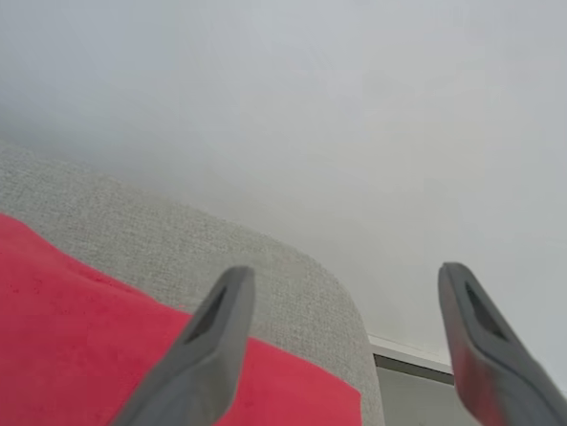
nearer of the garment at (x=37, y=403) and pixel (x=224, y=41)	garment at (x=37, y=403)
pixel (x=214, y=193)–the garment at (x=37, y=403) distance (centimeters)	30.6
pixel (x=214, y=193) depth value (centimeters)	45.4
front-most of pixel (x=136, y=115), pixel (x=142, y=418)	pixel (x=142, y=418)
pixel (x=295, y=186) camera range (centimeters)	44.1
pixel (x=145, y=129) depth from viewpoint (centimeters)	41.4
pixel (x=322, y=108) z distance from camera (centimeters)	38.8
